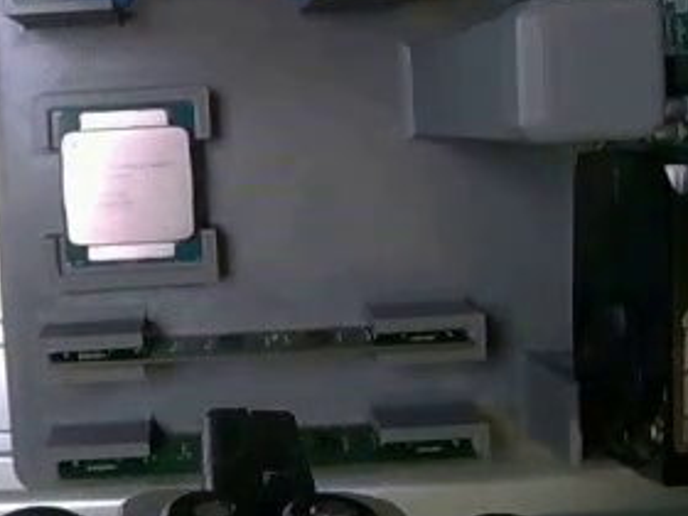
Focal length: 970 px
Work out how far the spot at pixel (x=438, y=487) is from the spot at pixel (x=70, y=328). Use centimeters.
14.3 cm.

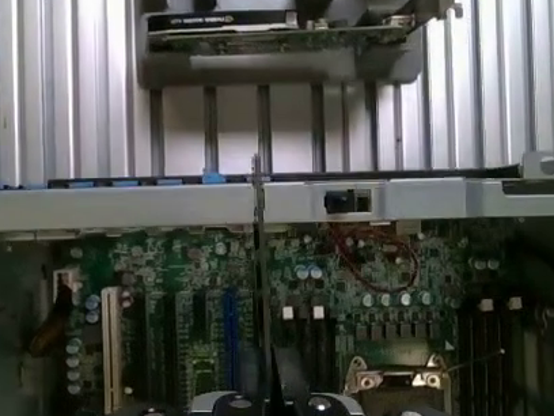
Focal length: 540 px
Work out how far the spot at pixel (x=538, y=186) is from the spot at pixel (x=132, y=173). Use centimeters.
26.1 cm.

